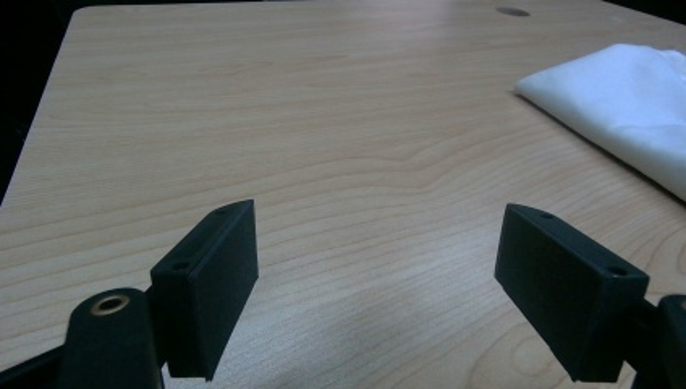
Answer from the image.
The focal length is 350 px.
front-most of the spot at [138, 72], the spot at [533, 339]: The spot at [533, 339]
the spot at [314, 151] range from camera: 21 cm
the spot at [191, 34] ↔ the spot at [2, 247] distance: 26 cm
